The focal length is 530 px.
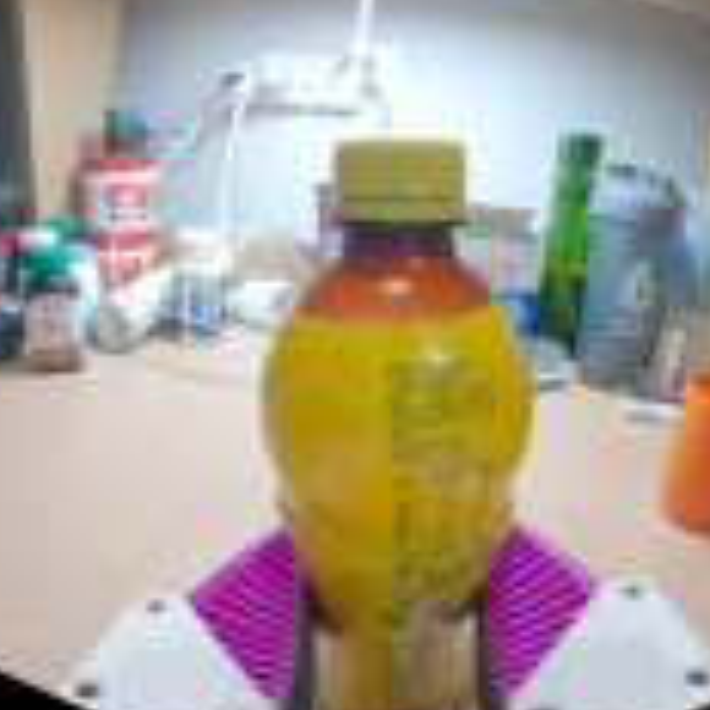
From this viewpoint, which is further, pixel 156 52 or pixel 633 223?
pixel 156 52

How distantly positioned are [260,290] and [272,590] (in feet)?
1.61

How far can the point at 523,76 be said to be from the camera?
651 millimetres

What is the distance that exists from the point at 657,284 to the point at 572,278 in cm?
10.4

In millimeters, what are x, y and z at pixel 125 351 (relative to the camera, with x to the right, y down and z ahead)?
(-231, 1, 504)

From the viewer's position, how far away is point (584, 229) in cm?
52.2

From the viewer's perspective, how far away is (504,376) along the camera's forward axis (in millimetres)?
91

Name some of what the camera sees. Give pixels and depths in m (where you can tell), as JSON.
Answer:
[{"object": "clear water jug", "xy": [633, 284]}, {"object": "green bottle", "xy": [572, 235], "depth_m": 0.529}, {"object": "light wooden table", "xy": [15, 511], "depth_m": 0.268}]

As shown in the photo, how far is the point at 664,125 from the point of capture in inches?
25.43

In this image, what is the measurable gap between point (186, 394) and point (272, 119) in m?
0.46

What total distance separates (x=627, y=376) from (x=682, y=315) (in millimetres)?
85

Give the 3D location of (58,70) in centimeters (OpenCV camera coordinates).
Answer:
(-36.2, -32.3, 49.4)

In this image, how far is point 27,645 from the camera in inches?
7.17

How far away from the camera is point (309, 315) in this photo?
0.09 m

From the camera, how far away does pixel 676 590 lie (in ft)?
0.80

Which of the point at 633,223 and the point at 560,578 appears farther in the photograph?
the point at 633,223

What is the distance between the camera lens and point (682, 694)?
57 millimetres

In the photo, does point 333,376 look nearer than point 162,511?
Yes
